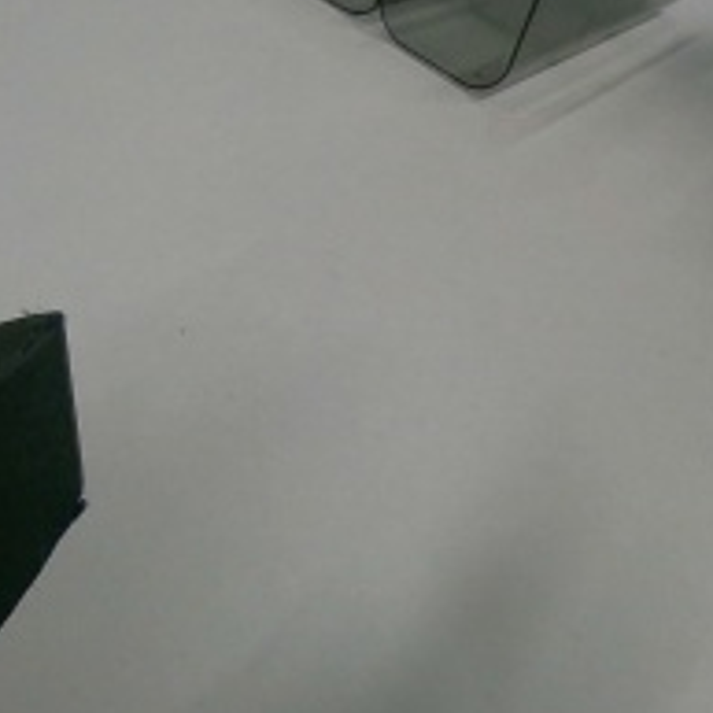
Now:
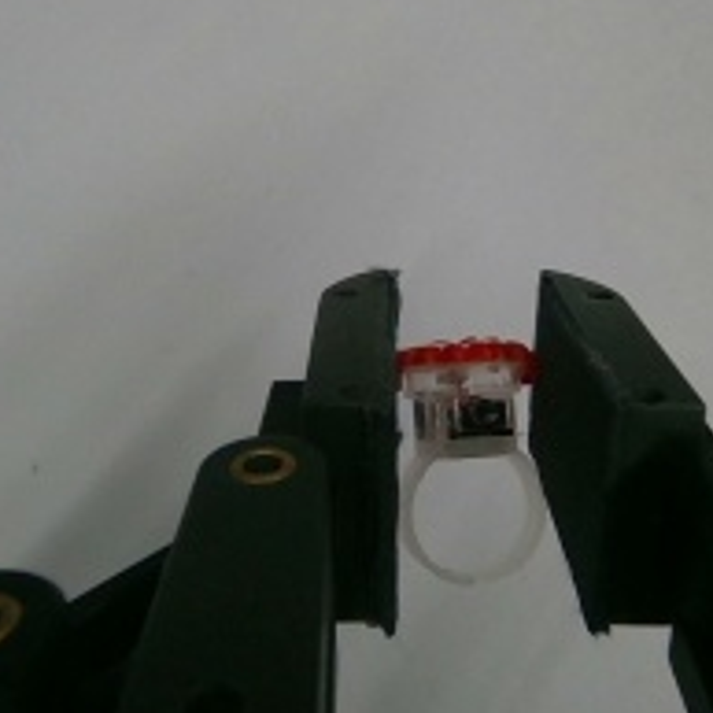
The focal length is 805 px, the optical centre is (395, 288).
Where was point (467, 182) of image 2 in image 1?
[115, 224]
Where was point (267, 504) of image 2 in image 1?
on the gripper
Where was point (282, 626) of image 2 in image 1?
on the gripper
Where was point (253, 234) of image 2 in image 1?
out of view
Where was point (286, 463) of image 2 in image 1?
on the gripper
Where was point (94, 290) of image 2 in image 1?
out of view
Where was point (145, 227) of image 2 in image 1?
out of view
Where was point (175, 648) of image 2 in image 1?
on the gripper
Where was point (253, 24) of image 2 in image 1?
out of view
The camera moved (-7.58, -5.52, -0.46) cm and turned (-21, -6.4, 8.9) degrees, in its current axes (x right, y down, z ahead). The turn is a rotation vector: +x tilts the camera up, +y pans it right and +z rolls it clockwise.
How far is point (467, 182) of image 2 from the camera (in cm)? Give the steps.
Match in image 1: (115, 224)
Lens distortion: small
With the camera's turn undone = (115, 224) rotated by (21, 6.4, -8.9) degrees = (162, -45)
Parallax in x = 162 - 467 = -305 px
Pixels from centre = 162 - 395 = -233 px
Depth = (focal length × move right - pixels from centre × move ahead) / parallax = (805 × (-7.58) - (-233) × (-0.46)) / (-305) = (-6101.9 - 107.18) / (-305) = -6209.08 / (-305) = 20.4 cm
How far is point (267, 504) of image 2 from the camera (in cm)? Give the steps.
Match in image 1: it moves with the camera, so can't triangulate
Depth ≈ 6.6 cm
